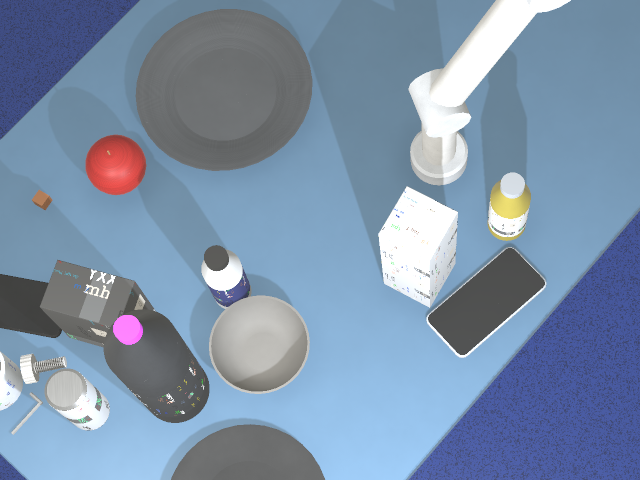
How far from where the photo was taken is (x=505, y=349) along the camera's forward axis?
69.71 inches

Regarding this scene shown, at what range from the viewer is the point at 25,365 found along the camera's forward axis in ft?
5.83

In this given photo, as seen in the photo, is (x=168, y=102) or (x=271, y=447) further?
(x=168, y=102)

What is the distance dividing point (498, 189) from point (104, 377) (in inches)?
22.63

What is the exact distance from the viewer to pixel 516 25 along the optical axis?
4.954ft

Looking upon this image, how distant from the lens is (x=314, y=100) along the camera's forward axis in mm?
1908

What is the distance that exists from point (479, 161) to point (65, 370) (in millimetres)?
626

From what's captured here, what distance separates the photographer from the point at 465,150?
6.001 ft

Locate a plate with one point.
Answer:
(224, 89)

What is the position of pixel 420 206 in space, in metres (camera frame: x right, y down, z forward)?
(0.121, -0.040, 1.628)

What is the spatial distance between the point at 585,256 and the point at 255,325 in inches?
17.66

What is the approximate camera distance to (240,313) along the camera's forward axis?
5.877ft

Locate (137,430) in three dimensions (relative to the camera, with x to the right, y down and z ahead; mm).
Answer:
(-239, 249, 1774)

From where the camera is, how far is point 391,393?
5.786ft

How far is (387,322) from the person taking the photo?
179.5cm

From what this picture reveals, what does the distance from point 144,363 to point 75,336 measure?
0.29 metres

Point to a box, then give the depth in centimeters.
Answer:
[418,246], 161.2 centimeters

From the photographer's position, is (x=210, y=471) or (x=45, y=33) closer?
(x=210, y=471)
